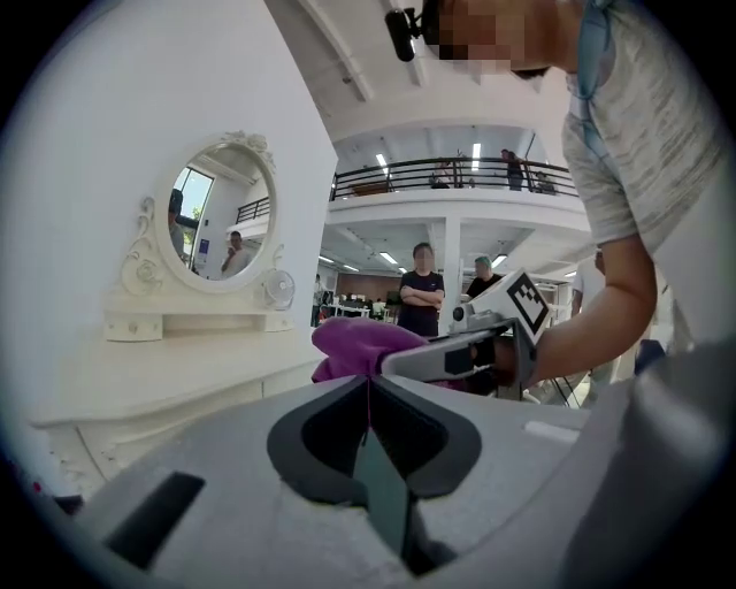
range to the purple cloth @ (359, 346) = 13.2 cm.
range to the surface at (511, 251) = 303.4 cm.
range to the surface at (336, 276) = 500.6 cm.
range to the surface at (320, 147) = 96.4 cm.
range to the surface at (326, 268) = 478.4 cm.
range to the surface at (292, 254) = 88.2 cm.
